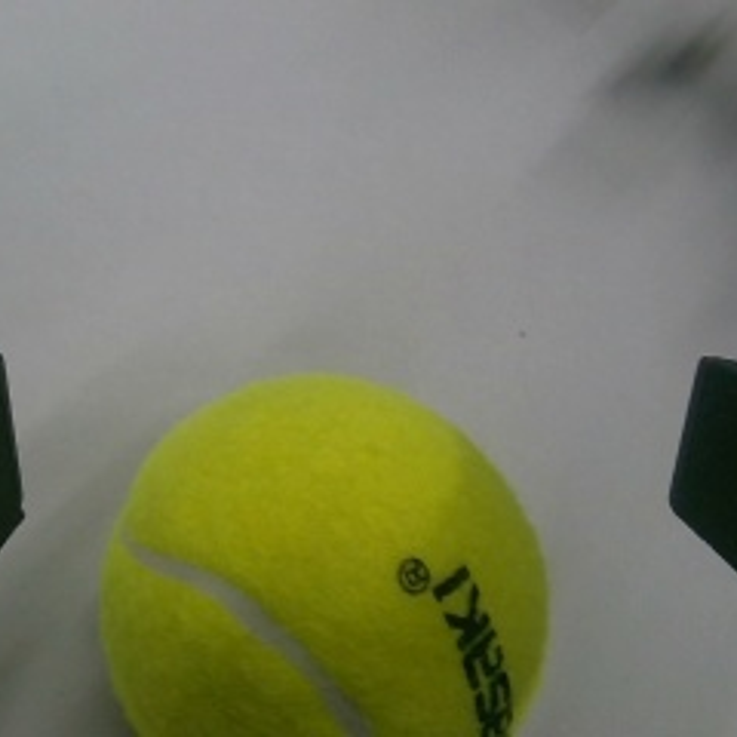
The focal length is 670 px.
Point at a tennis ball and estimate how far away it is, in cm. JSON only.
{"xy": [323, 603], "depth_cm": 7.5}
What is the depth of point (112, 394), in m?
0.145
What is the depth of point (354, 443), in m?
0.085
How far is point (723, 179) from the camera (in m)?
0.241
